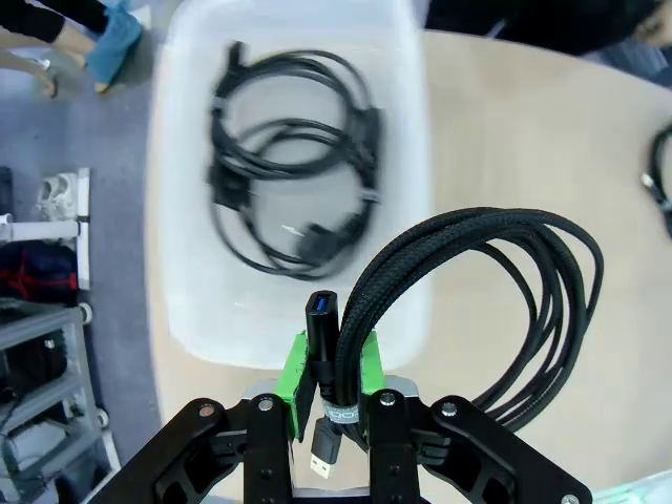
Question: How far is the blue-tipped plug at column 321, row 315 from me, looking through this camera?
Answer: The depth is 13.2 centimeters.

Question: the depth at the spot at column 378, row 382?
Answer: It's 11.5 centimeters away.

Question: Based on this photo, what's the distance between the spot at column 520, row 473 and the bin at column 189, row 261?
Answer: ~31.1 centimeters

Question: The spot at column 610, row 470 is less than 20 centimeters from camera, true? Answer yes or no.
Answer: No

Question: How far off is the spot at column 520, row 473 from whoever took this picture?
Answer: About 7.1 centimeters.

